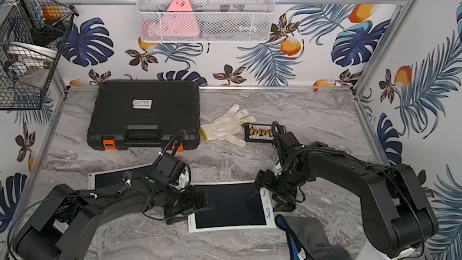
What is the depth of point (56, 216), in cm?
50.9
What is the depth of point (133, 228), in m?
0.893
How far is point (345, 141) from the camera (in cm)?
109.1
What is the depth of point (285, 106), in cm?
119.1
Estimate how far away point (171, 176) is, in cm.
75.4
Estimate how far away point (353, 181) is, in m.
0.552
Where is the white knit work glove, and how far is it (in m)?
(229, 126), 1.121 m
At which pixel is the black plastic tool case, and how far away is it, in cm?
(146, 114), 107.2 cm
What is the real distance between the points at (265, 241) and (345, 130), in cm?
52.2
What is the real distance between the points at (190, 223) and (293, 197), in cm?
29.6
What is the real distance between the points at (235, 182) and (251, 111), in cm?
30.8
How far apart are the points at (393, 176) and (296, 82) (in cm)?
78.6
